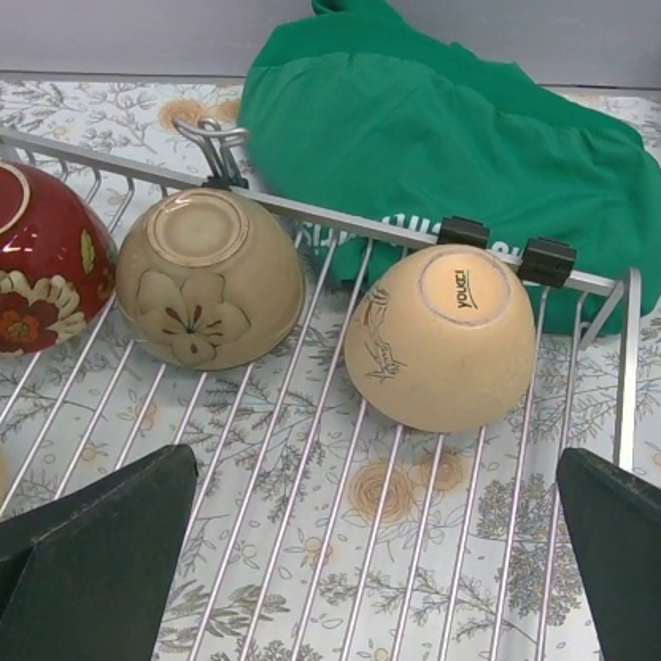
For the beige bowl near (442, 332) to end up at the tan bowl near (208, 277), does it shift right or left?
left

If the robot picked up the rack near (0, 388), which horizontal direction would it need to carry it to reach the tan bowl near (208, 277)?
right

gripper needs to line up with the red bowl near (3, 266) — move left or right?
left

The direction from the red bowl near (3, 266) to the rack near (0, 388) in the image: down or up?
down

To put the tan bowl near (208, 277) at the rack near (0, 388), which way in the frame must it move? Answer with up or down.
down

